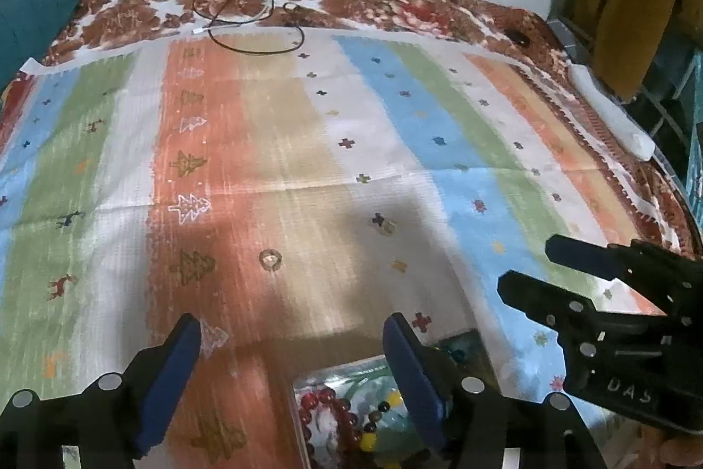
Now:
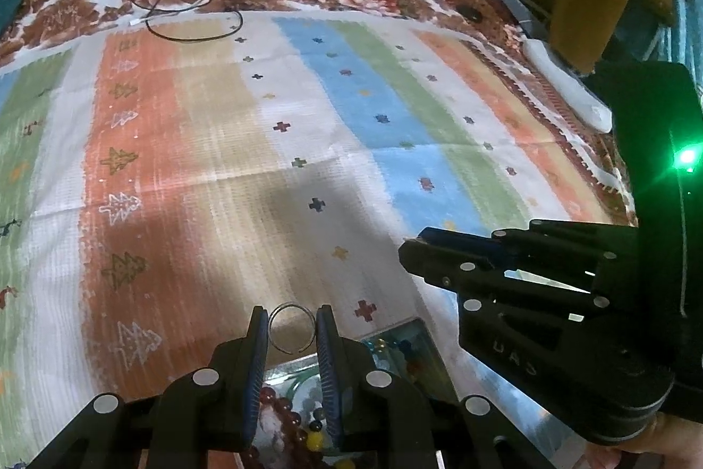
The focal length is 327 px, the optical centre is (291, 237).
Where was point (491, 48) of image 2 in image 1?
[538, 73]
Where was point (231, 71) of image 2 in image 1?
[295, 86]
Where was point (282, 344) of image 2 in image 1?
[342, 349]
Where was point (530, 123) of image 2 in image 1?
[574, 149]
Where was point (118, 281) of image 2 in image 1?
[186, 278]
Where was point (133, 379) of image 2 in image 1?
[195, 373]
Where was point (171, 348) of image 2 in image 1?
[237, 345]
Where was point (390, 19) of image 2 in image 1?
[442, 42]
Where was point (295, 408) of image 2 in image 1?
[352, 409]
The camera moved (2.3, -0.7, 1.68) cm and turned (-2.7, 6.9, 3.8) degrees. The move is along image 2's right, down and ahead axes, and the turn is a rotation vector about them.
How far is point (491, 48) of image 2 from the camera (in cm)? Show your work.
Match in image 1: (538, 73)
Lens distortion: too large to triangulate
Estimated depth: about 72.0 cm
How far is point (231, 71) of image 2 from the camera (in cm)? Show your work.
Match in image 1: (295, 86)
Lens distortion: too large to triangulate
Estimated depth: about 41.8 cm
